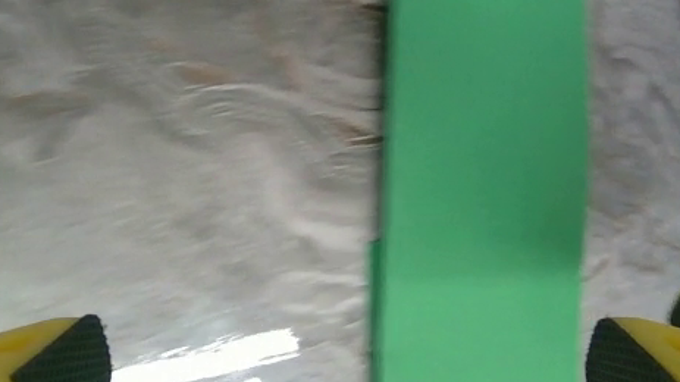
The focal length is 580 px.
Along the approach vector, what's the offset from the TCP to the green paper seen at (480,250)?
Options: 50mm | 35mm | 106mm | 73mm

106mm

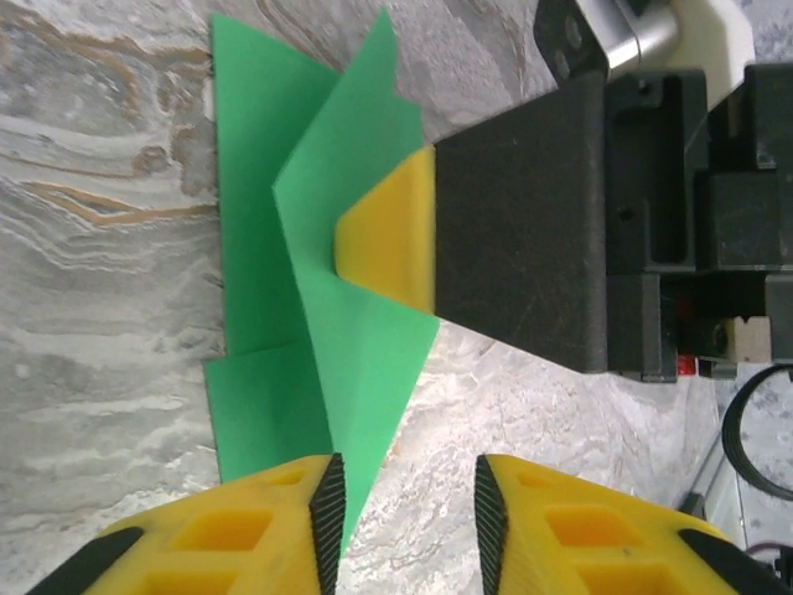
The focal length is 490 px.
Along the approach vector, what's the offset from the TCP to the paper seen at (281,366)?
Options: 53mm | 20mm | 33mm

53mm

